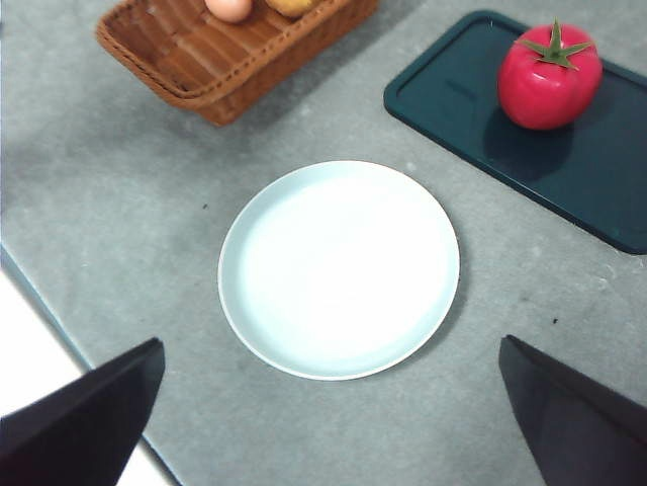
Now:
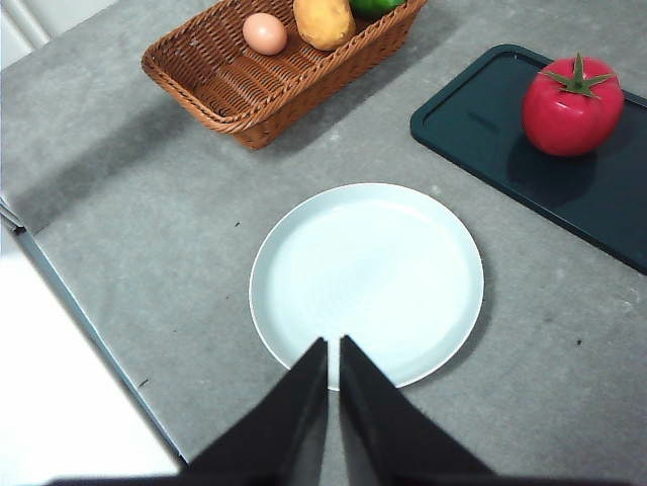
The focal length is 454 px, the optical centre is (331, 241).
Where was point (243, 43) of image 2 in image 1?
[205, 10]
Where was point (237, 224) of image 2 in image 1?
[204, 206]
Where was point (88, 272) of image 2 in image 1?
[48, 261]
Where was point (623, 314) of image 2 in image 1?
[598, 291]
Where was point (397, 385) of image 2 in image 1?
[375, 369]
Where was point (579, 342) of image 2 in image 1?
[555, 321]
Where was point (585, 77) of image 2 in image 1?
[563, 46]
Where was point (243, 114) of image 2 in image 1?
[206, 88]
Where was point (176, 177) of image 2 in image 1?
[138, 157]
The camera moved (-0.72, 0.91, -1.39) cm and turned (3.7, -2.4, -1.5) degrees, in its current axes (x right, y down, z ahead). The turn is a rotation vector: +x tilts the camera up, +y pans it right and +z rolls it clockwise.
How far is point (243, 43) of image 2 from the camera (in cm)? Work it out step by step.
Same point in image 1: (205, 10)
Lens distortion: small
Corrected for the turn = (205, 10) rotated by (-3.7, 2.4, 1.5) degrees = (234, 45)
Disparity in x = 234 − 243 = -9 px, too small to triangulate
Depth ≈ 55.8 cm
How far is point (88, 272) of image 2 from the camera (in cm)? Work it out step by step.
Same point in image 1: (48, 261)
Lens distortion: small
Corrected for the turn = (48, 261) rotated by (-3.7, 2.4, 1.5) degrees = (72, 283)
Disparity in x = 72 − 88 = -16 px
Pixels from centre = 72 − 331 = -259 px
Depth = (focal length × move right − pixels from centre × move ahead) ÷ disparity = (454 × (-0.72) − (-259) × (-1.39)) ÷ (-16) = (-326.88 − 360.01) ÷ (-16) = -686.89 ÷ (-16) = 42.9 cm
